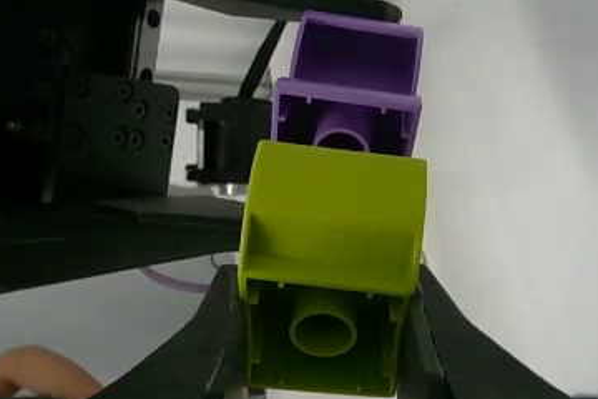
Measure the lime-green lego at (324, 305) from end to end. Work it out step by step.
Physical size ≈ 4.8 cm
Endpoints: (316, 391), (340, 149)
Apparent size = sqrt((340 - 316)^2 + (391 - 149)^2) = 243 px
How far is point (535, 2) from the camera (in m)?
0.395
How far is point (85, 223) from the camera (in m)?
0.169
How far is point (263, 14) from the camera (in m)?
0.192
